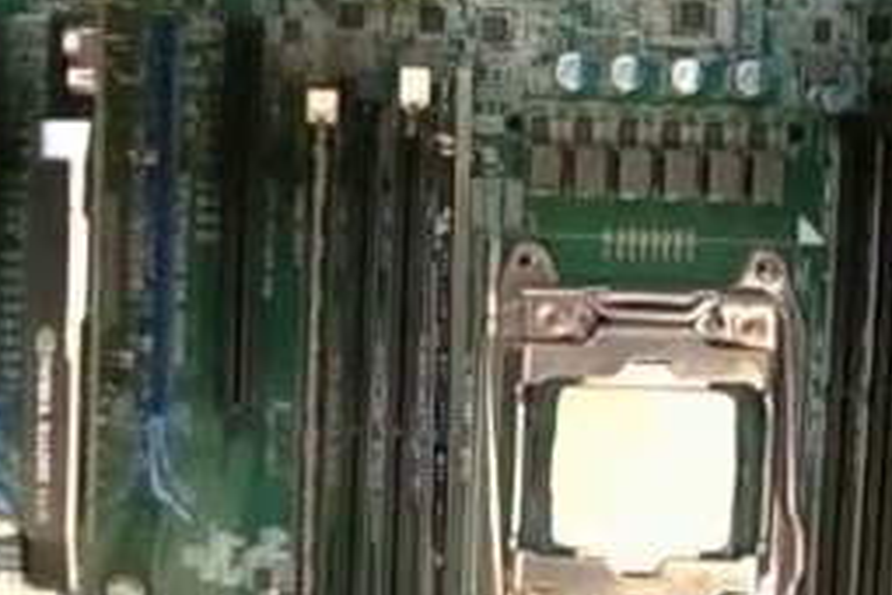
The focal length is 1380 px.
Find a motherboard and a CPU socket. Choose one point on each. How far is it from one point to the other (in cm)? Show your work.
Motherboard: pixel (222, 260), depth ≈ 31.9 cm
CPU socket: pixel (652, 407), depth ≈ 32.1 cm
Difference in the image plane ≈ 10.6 cm
Depth difference = 32.1 - 31.9 = 0.2 cm
Straight-line distance = √(difference in the image plane² + depth difference²) = √(10.6² + 0.2²) = 10.6 cm
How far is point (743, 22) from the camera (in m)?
0.32
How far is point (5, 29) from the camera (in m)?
0.32
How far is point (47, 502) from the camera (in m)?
0.26
